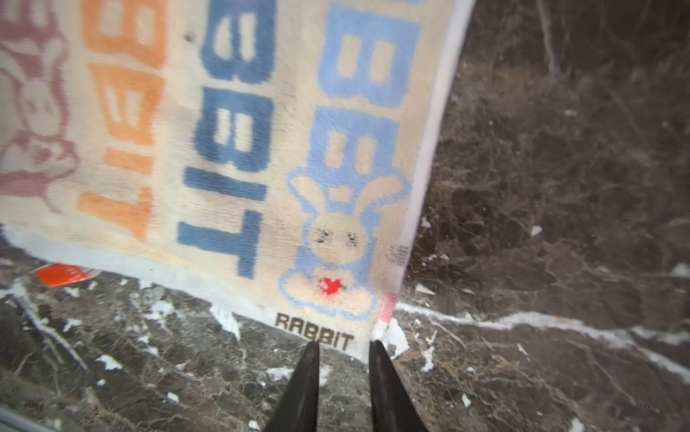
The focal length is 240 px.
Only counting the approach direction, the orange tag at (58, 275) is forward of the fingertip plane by 0.053 meters.
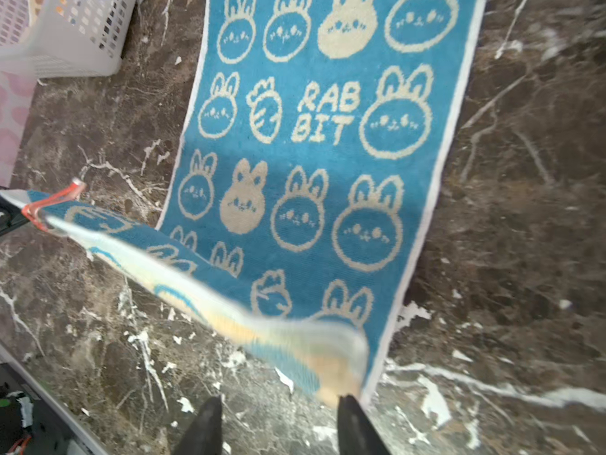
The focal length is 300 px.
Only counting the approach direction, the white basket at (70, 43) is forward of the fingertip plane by 0.344 meters.
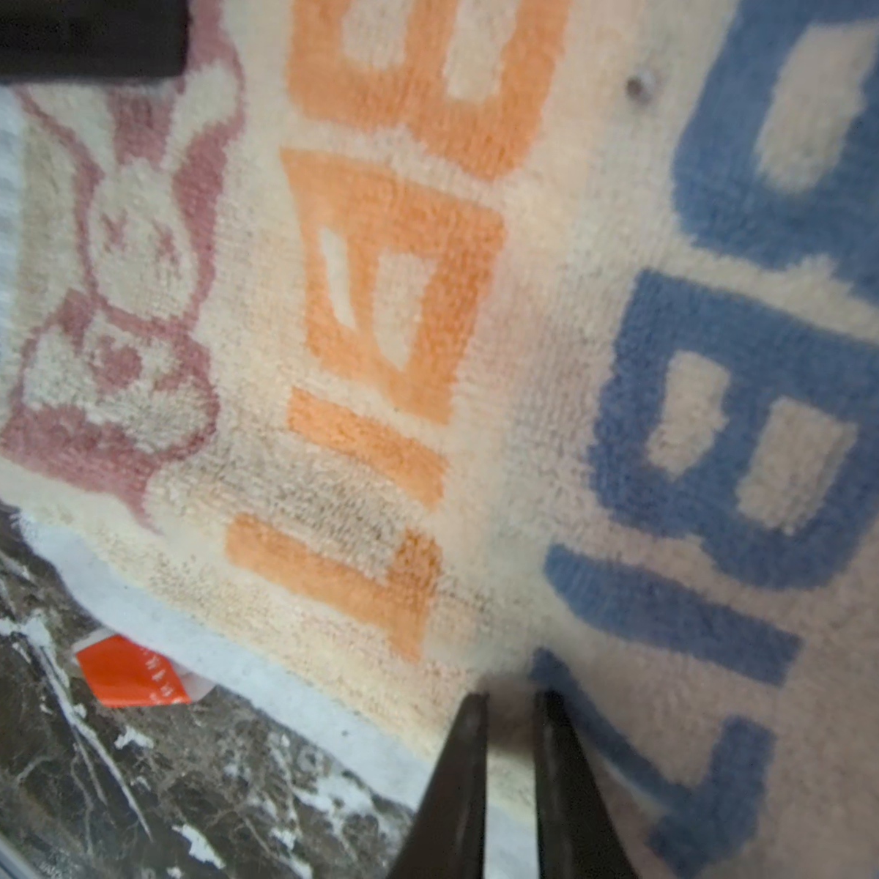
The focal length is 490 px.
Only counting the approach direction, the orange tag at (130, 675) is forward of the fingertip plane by 0.024 meters.
